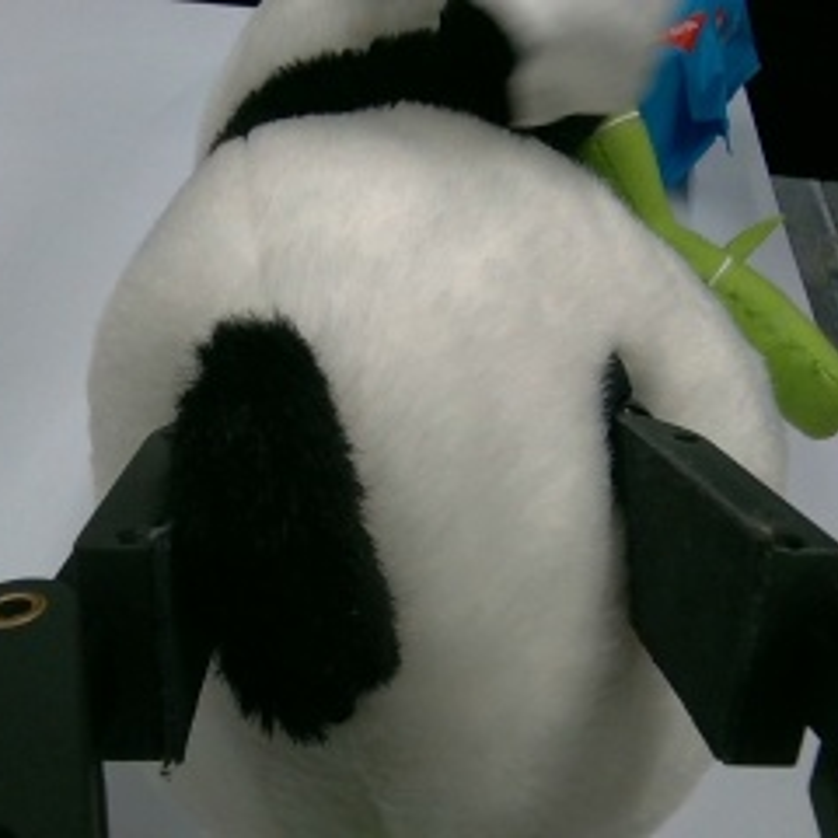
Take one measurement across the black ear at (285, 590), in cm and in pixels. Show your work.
Physical size ≈ 4.5 cm
Opposite edges: (215, 331), (324, 732)
Apparent size = √((324 − 215)² + (732 − 331)²) = 416 px
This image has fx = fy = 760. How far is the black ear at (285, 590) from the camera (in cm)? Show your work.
Depth = focal length × physical size ÷ apparent size = 760 × 4.5 ÷ 416 = 8.2 cm
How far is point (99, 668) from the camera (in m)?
0.068
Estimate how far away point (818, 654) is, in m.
0.065
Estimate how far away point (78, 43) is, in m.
0.468
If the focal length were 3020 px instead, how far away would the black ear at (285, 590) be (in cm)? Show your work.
Depth = focal length × physical size ÷ apparent size = 3020 × 4.5 ÷ 416 = 32.7 cm
